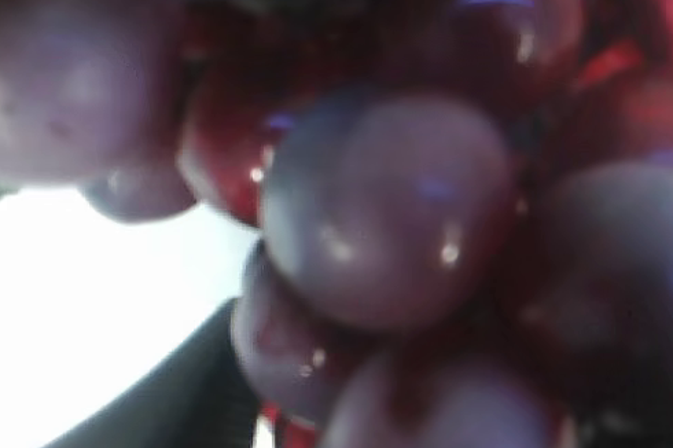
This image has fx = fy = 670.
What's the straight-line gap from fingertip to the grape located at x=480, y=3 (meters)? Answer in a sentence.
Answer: Measured from the fingertips, the grape located at x=480, y=3 is 0.069 m away.
